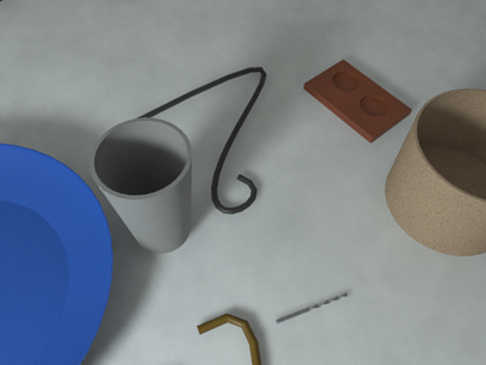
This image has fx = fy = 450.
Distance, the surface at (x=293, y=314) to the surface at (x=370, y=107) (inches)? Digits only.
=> 9.0
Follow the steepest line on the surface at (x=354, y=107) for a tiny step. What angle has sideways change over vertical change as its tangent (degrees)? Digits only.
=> 90
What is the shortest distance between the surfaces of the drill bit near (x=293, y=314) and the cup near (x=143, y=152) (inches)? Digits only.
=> 3.8
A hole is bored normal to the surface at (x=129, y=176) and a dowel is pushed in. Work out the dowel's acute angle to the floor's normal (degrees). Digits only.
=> 84
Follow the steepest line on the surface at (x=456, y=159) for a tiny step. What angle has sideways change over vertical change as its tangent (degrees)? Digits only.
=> 90
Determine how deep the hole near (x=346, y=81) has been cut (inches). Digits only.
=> 0.2
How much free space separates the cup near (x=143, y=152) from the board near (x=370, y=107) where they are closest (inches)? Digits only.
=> 7.2
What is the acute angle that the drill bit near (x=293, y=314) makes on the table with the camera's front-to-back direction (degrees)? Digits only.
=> 68
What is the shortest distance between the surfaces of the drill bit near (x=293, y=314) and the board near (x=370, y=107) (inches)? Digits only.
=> 6.1
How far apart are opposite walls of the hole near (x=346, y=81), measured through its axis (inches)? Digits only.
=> 1.2
